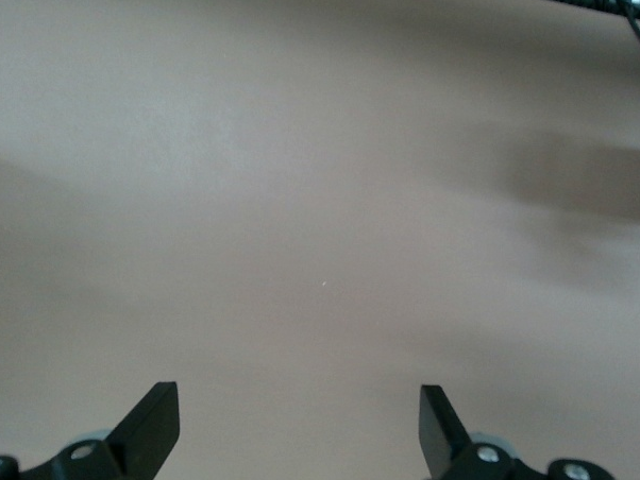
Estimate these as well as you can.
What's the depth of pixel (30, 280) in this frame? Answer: 23.4 in
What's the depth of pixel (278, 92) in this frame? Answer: 22.0 in
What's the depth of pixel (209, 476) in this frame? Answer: 23.3 in
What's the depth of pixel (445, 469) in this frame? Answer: 4.2 in
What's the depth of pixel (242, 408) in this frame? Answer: 23.0 in
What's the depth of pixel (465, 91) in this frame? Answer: 21.4 in
